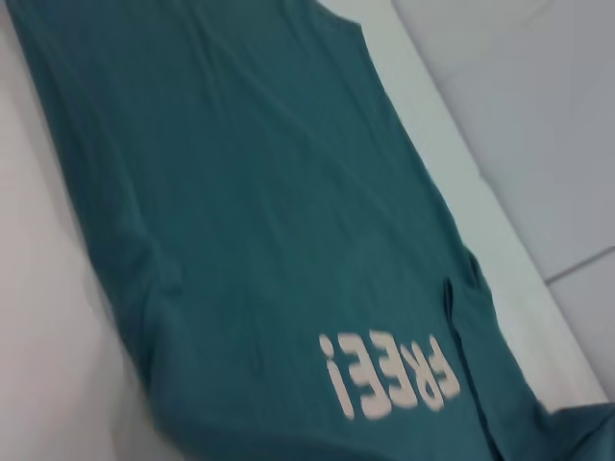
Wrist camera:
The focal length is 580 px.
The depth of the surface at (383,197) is 57.1 centimeters.
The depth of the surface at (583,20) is 91.1 centimeters.
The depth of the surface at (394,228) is 55.0 centimeters.
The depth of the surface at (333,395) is 34.6 centimeters.
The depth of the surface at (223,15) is 51.5 centimeters.
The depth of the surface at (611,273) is 84.8 centimeters.
